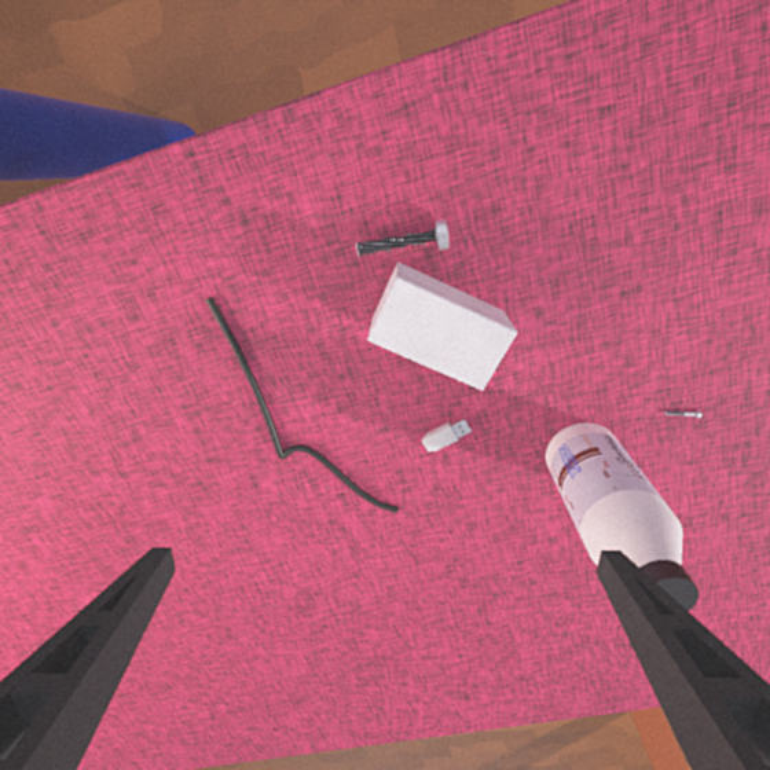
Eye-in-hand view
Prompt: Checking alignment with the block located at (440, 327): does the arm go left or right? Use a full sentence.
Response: The lateral correction needed for the block located at (440, 327) is to the right.

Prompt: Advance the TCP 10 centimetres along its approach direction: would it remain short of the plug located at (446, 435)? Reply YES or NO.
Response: YES

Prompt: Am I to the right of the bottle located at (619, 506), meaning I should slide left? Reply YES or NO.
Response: NO

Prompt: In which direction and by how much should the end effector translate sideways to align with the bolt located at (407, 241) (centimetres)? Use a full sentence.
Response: Measured left/right from the fingertips, the bolt located at (407, 241) sits 1.3 centimetres right.

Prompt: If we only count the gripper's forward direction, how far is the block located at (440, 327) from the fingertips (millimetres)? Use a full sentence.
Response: The axial distance from the jaws to the block located at (440, 327) is 221 millimetres.

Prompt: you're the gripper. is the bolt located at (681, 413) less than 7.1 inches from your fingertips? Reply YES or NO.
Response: NO

